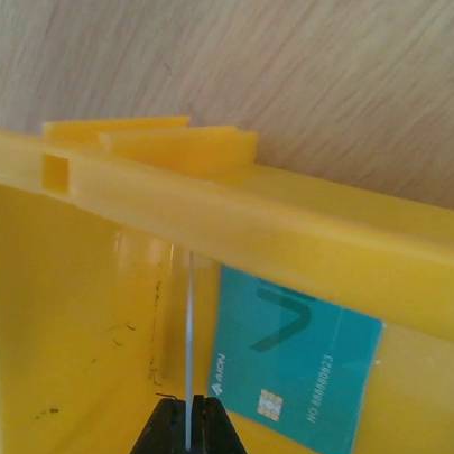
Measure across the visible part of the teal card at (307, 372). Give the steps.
True size ≈ 5.3 cm
Opposite edges: (215, 340), (362, 392)
Apparent size = √((362 − 215)² + (392 − 340)²) = 156 px
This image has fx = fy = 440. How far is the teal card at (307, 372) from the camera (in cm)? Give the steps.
Depth = focal length × true size / apparent size = 440 × 5.3 / 156 = 14.9 cm
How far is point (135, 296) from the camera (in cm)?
15.5
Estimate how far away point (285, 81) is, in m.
0.127
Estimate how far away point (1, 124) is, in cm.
20.7
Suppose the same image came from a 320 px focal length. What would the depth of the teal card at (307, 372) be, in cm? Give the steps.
Depth = focal length × true size / apparent size = 320 × 5.3 / 156 = 10.9 cm
